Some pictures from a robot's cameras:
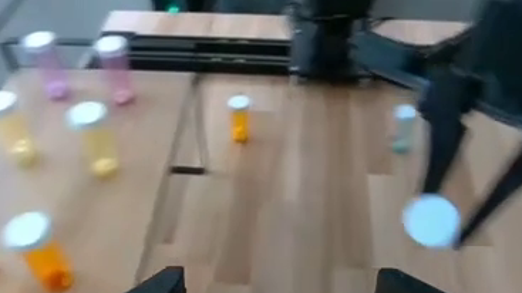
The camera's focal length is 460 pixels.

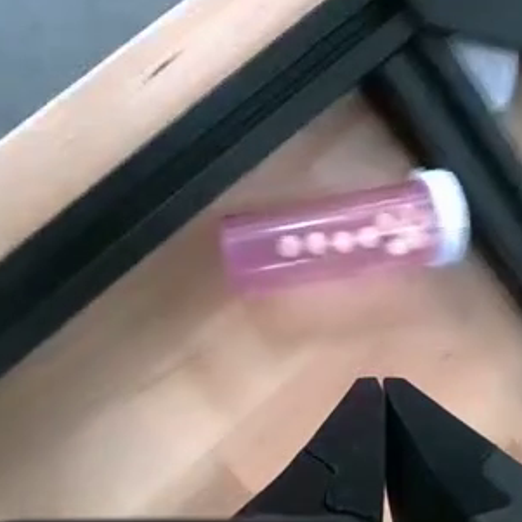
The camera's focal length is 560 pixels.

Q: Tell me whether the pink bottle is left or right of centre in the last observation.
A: right
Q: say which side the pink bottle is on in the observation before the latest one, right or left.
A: left
